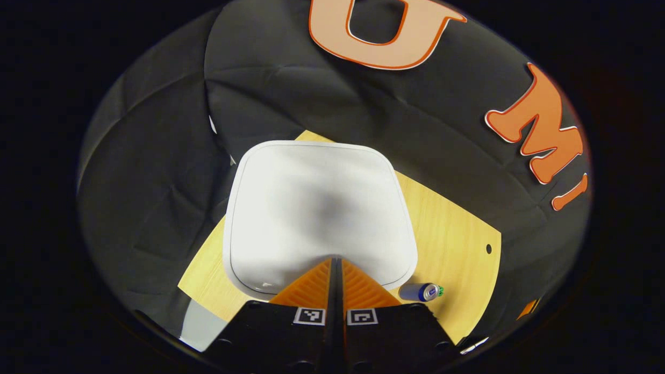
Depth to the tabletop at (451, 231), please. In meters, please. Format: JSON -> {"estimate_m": 0.549}
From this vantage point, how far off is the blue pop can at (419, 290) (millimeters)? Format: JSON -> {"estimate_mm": 321}
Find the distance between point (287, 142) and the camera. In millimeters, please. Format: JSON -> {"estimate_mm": 230}
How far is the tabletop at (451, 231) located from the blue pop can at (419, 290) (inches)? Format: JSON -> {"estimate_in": 14.1}
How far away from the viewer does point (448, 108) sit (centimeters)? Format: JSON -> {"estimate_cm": 28.6}
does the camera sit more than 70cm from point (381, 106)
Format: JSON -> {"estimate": false}
